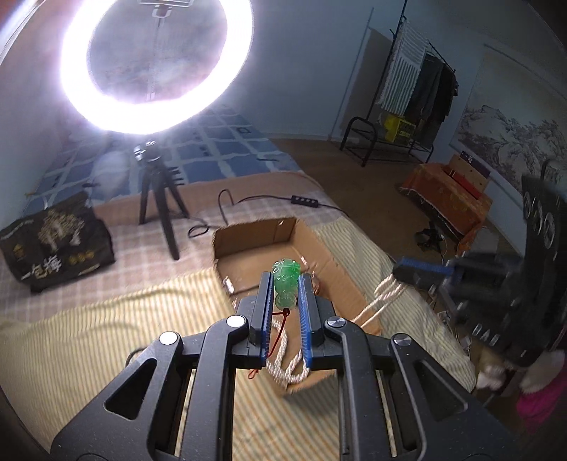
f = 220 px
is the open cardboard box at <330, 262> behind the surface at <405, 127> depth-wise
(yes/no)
no
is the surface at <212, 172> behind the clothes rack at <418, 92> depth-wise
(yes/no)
no
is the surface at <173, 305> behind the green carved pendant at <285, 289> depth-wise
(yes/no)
yes
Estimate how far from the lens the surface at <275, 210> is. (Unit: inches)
20.1 inches
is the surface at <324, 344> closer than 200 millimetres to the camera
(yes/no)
yes
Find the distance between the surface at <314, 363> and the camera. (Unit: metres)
0.065 metres
